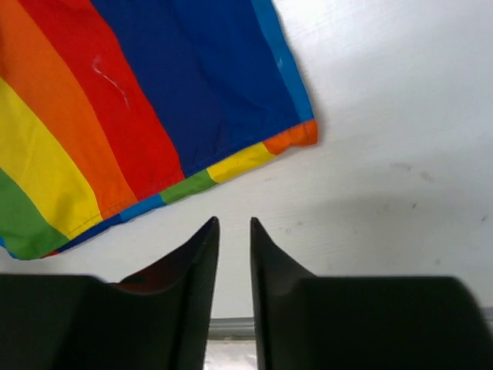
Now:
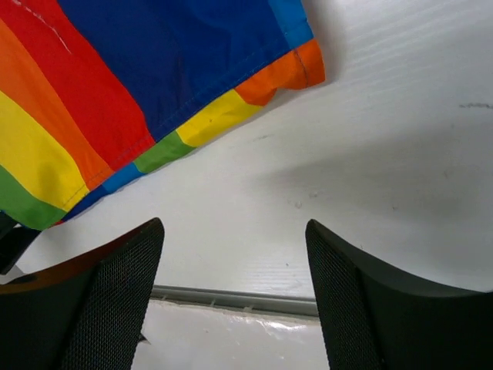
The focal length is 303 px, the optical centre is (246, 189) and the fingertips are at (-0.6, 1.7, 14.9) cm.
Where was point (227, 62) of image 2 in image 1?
[262, 126]
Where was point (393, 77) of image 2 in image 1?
[354, 146]
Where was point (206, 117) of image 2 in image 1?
[235, 160]
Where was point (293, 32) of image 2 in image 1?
[303, 114]
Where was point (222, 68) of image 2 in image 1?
[257, 129]
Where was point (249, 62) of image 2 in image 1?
[277, 127]
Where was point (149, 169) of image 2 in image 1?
[171, 200]
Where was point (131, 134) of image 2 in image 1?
[163, 171]
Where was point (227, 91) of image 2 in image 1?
[257, 142]
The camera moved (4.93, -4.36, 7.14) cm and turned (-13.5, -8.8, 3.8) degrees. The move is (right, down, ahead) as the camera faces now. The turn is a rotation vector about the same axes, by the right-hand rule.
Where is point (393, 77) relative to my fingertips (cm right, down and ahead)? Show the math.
In image 1: (354, 146)
Lens distortion: small
Without the rotation = (354, 146) rotated by (13.5, 8.8, -3.8) degrees = (414, 53)
Parallax in y = 53 − 77 = -24 px
Pixels from centre = 53 − 189 = -136 px
Depth = (focal length × move down − pixels from centre × move ahead) ÷ parallax = (303 × (-4.36) − (-136) × 7.14) ÷ (-24) = (-1321.08 − (-971.04)) ÷ (-24) = -350.04 ÷ (-24) = 14.6 cm
Right of the camera = (x − centre x) × depth ÷ focal length = (393 − 246) × 14.6 ÷ 303 = 7.1 cm
Down from the camera = (y − centre y) × depth ÷ focal length = (77 − 189) × 14.6 ÷ 303 = -5.4 cm
Offset = (right, down, depth) − fingertips = (7.1, -5.4, 14.6) − (-0.6, 1.7, 14.9) = (7.7, -7.1, -0.3) cm
Between the fingers? no
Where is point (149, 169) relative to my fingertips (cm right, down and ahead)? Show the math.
In image 1: (171, 200)
Lens distortion: small
Without the rotation = (171, 200) rotated by (13.5, 8.8, -3.8) degrees = (217, 132)
Parallax in x = 217 − 149 = 68 px
Pixels from centre = 217 − 246 = -29 px
Depth = (focal length × move right − pixels from centre × move ahead) ÷ parallax = (303 × 4.93 − (-29) × 7.14) ÷ 68 = (1493.79 − (-207.06)) ÷ 68 = 1700.85 ÷ 68 = 25.0 cm
Right of the camera = (x − centre x) × depth ÷ focal length = (149 − 246) × 25.0 ÷ 303 = -8.0 cm
Down from the camera = (y − centre y) × depth ÷ focal length = (169 − 189) × 25.0 ÷ 303 = -1.7 cm
Offset = (right, down, depth) − fingertips = (-8.0, -1.7, 25.0) − (-0.6, 1.7, 14.9) = (-7.4, -3.4, 10.1) cm
Between the fingers? no
